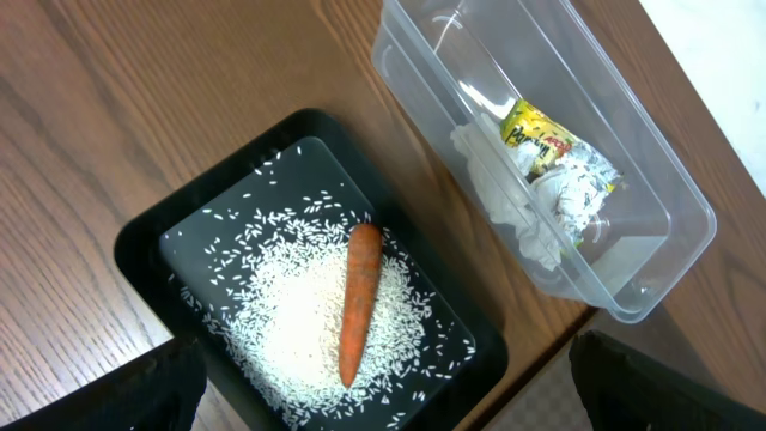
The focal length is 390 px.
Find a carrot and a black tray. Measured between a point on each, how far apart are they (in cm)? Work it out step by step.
Carrot: at (365, 243), depth ≈ 31.2 cm
Black tray: at (147, 246), depth ≈ 29.4 cm
Difference in the image plane ≈ 16.5 cm
Depth difference = 31.2 − 29.4 = 1.8 cm
Straight-line distance = √(difference in the image plane² + depth difference²) = √(16.5² + 1.8²) = 16.6 cm
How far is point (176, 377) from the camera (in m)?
0.085
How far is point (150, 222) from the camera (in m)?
0.283
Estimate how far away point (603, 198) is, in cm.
36.3
